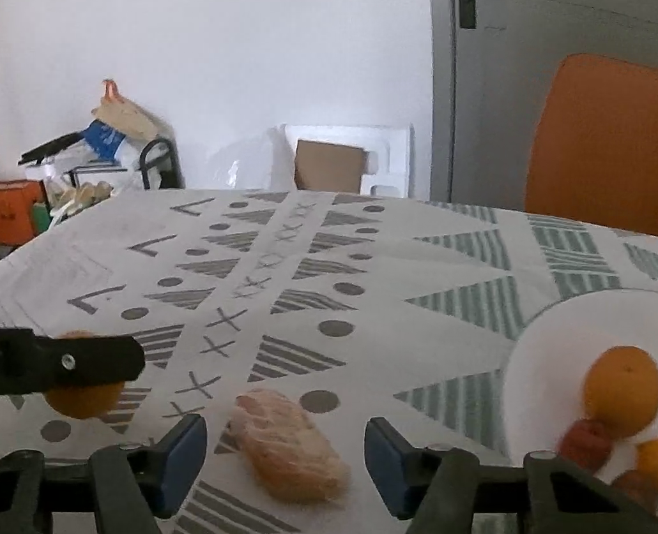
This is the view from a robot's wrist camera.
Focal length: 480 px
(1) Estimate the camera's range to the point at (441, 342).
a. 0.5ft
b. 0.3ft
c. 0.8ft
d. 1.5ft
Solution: c. 0.8ft
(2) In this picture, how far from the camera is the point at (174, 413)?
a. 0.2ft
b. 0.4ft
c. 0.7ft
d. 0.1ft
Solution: c. 0.7ft
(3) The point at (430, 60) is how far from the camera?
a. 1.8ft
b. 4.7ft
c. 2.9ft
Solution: b. 4.7ft
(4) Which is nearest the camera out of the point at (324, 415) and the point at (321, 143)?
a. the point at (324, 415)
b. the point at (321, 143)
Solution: a. the point at (324, 415)
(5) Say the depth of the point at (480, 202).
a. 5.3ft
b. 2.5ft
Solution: a. 5.3ft
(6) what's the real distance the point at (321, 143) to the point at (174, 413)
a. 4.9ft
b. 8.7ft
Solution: a. 4.9ft
